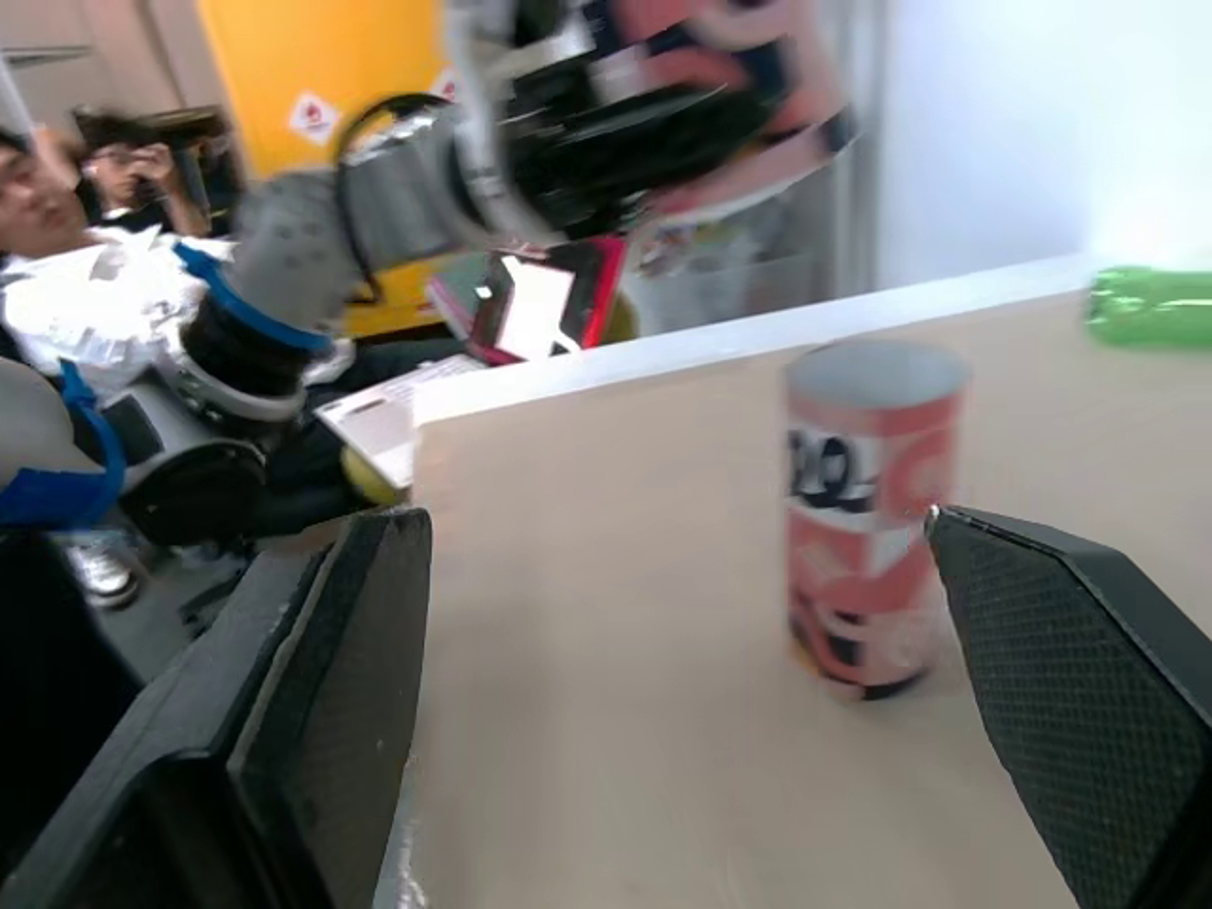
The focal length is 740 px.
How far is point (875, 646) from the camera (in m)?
0.31
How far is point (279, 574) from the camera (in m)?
0.07
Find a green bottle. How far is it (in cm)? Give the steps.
Pixel: (1150, 307)
Opposite edges: (1148, 345), (1151, 270)
Size in the image = sqrt((1151 - 1148)**2 + (345 - 270)**2) = 75 px
Real size ~ 6.4 cm
Depth = focal length * real size / size in the image = 740 * 6.4 / 75 = 63.1 cm
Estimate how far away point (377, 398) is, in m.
0.95
